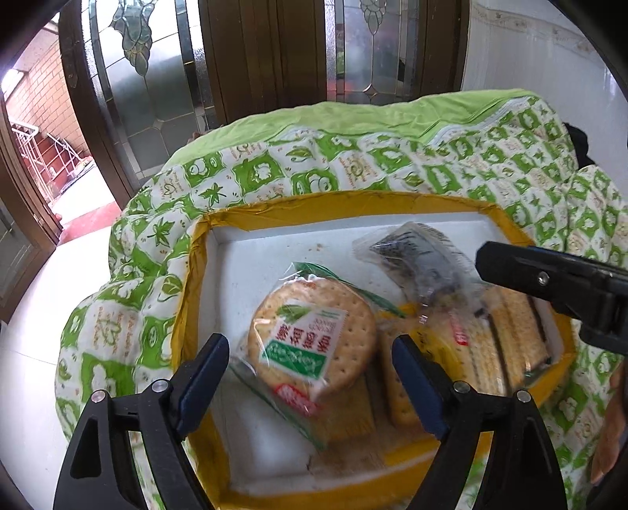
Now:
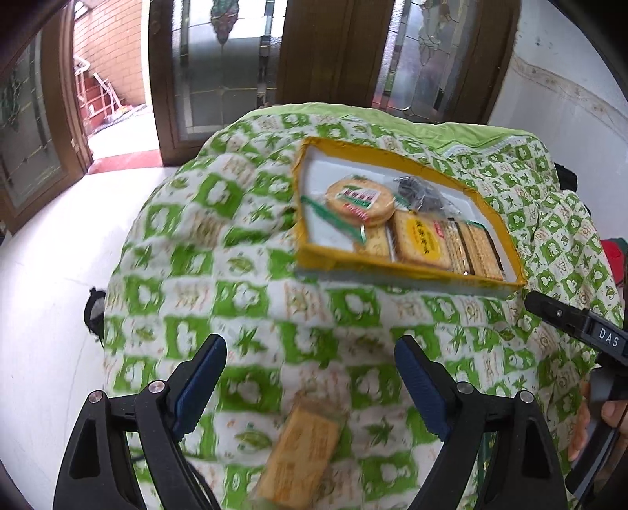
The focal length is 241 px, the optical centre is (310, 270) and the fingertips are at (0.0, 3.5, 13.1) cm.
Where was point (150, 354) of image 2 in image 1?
out of view
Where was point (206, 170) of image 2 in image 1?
[78, 348]
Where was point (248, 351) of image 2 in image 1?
out of view
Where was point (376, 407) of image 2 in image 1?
out of view
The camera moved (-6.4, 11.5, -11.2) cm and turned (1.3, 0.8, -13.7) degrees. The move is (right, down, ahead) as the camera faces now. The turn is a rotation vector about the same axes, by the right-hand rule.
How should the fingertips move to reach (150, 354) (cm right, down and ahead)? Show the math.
Same point in image 1: out of view, so can't triangulate
Depth ≈ 15.3 cm
Right of the camera ≈ -12.9 cm
Down from the camera ≈ 6.7 cm
Offset = (right, down, depth) - fingertips = (-12.9, 6.7, 15.3) - (0.0, 3.5, 13.1) = (-12.9, 3.2, 2.2) cm
Would the fingertips close on that exact spot? no
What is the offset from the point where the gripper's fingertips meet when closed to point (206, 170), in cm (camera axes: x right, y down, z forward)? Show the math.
Same point in image 1: (78, 348)
Lens distortion: too large to triangulate
Depth ≈ 20.8 cm
Right of the camera ≈ -10.3 cm
Down from the camera ≈ -9.9 cm
Offset = (right, down, depth) - fingertips = (-10.3, -9.9, 20.8) - (0.0, 3.5, 13.1) = (-10.3, -13.4, 7.7) cm
Would the fingertips close on that exact spot? no
